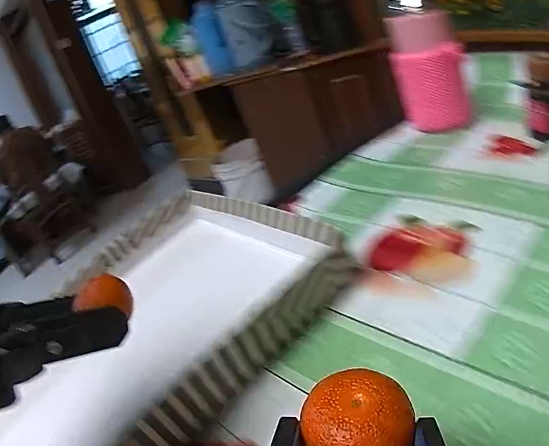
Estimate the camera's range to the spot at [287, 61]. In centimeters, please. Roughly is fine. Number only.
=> 153
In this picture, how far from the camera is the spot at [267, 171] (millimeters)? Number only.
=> 1913
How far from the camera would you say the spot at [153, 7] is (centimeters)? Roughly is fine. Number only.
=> 187
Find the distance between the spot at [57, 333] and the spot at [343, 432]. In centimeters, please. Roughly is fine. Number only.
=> 12
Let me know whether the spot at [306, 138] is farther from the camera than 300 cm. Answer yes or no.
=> No
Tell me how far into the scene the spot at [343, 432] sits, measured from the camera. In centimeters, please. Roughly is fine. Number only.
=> 10
